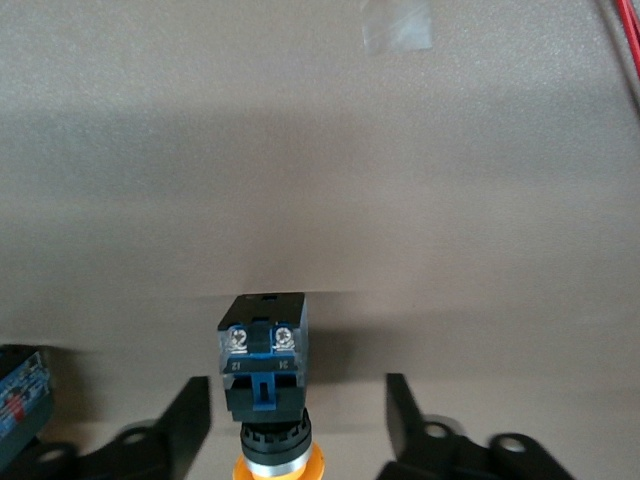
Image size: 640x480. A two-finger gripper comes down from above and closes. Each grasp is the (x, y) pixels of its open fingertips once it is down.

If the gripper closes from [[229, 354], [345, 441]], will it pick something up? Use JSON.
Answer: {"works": false, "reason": "slips"}

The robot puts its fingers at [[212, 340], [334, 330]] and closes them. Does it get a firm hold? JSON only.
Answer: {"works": true}

